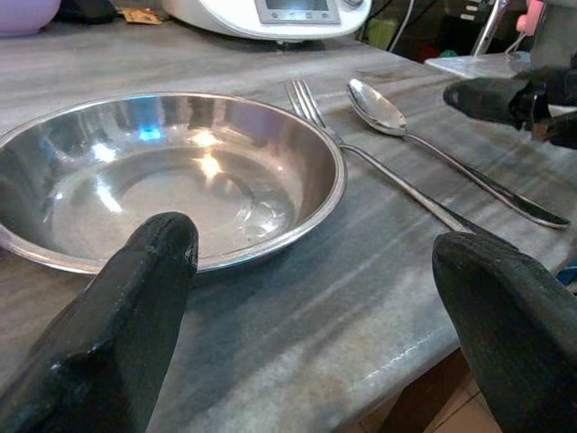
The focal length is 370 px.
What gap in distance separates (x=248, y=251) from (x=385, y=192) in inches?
5.01

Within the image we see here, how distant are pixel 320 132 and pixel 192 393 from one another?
15.0 centimetres

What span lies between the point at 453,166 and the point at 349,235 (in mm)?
125

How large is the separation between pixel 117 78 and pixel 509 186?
34.7cm

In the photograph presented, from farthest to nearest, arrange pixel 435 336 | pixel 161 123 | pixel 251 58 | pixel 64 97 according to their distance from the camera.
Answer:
pixel 251 58
pixel 64 97
pixel 161 123
pixel 435 336

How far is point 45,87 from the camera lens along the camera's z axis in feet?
1.015

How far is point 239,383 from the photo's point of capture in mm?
125

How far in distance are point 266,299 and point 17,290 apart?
100 mm

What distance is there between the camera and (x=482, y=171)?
10.54 inches

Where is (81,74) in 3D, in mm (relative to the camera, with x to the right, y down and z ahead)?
(-200, -137, 341)

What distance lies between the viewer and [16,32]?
40.7 cm

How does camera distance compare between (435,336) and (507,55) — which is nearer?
(435,336)

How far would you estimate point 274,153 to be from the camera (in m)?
0.224

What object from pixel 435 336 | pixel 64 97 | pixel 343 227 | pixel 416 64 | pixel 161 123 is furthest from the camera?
pixel 416 64

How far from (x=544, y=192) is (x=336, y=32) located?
36.7 centimetres

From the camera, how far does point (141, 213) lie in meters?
0.189

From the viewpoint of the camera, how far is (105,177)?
19.9 centimetres

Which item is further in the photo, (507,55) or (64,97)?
(507,55)

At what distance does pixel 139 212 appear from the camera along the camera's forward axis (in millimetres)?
190

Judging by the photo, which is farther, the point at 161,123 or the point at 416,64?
the point at 416,64

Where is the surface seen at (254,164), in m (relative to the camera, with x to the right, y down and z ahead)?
(-0.024, -0.033, 0.224)

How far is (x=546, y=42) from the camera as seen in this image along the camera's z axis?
0.484 metres

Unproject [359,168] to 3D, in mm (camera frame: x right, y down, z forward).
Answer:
(45, -35, 250)
